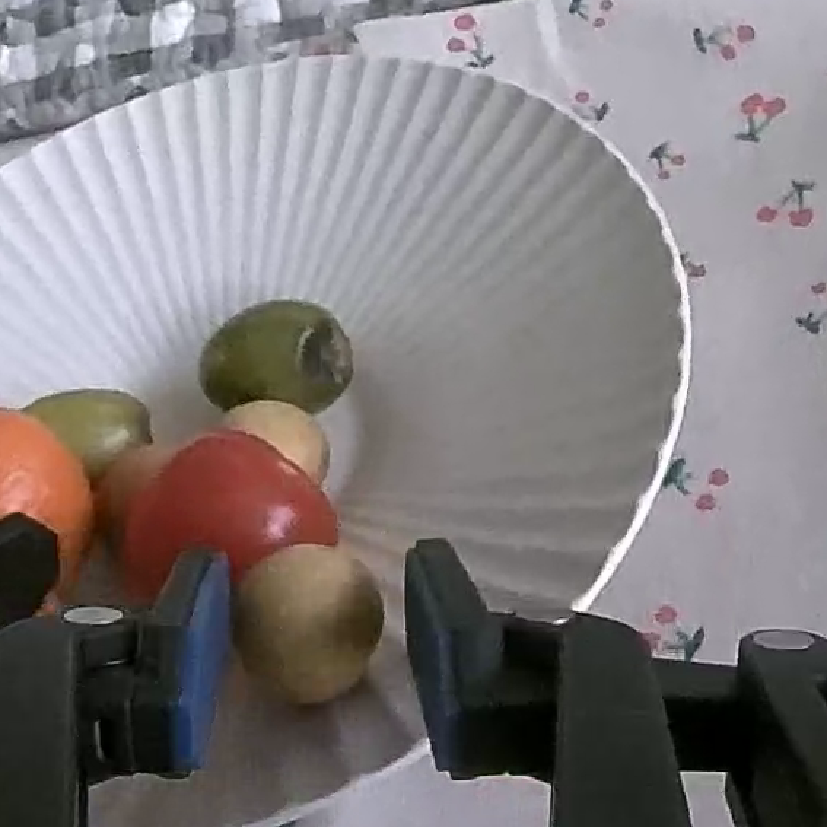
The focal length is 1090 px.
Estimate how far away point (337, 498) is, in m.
0.236
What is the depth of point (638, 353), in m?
0.198
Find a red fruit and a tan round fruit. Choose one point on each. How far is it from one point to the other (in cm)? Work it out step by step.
Red fruit: at (234, 511), depth ≈ 18.9 cm
Tan round fruit: at (309, 620), depth ≈ 16.4 cm
Difference in the image plane ≈ 1.8 cm
Depth difference = 18.9 − 16.4 = 2.5 cm
Straight-line distance = √(difference in the image plane² + depth difference²) = √(1.8² + 2.5²) = 3.1 cm
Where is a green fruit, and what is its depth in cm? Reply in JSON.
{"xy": [277, 358], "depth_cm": 23.9}
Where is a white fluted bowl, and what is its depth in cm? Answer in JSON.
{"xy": [314, 175], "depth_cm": 28.6}
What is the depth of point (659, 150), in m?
0.279
